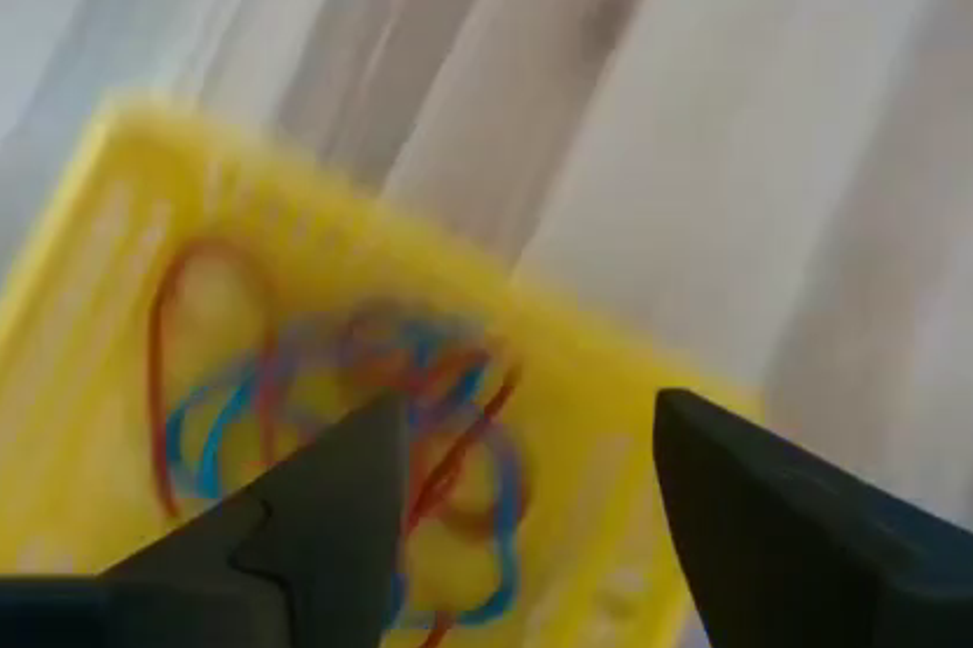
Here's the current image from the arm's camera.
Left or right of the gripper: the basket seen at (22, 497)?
left
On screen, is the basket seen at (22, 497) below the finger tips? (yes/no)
yes
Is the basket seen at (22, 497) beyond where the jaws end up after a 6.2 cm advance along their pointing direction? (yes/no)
no
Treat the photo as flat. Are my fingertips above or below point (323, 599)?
above
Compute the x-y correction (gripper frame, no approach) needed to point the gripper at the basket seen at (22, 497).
left 10.9 cm / down 4.4 cm
